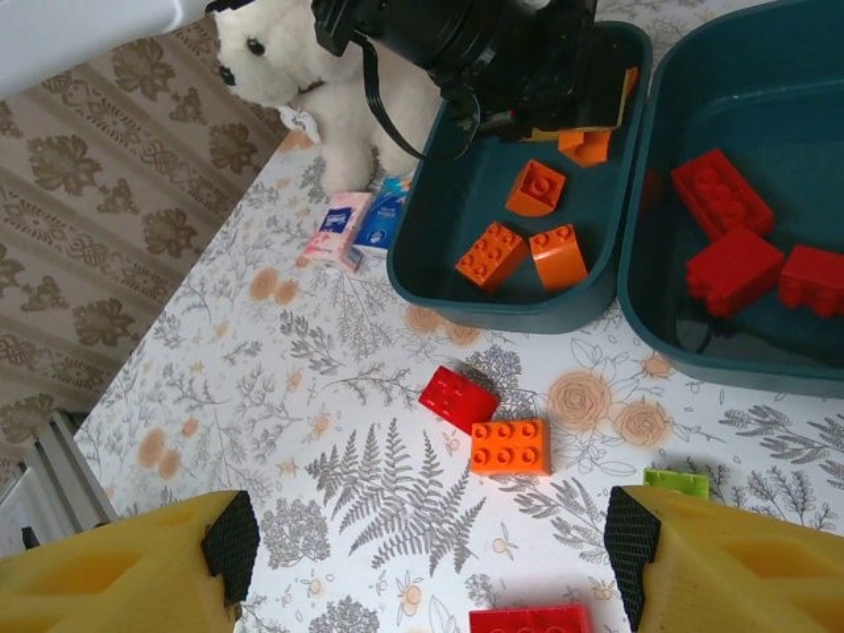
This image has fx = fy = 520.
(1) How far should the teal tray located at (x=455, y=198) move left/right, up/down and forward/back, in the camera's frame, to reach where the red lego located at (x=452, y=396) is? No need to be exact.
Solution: left: 1 cm, then down: 15 cm, then back: 7 cm
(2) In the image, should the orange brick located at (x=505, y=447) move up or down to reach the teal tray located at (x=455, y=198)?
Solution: up
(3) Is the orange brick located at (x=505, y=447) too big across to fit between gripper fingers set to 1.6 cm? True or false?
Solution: true
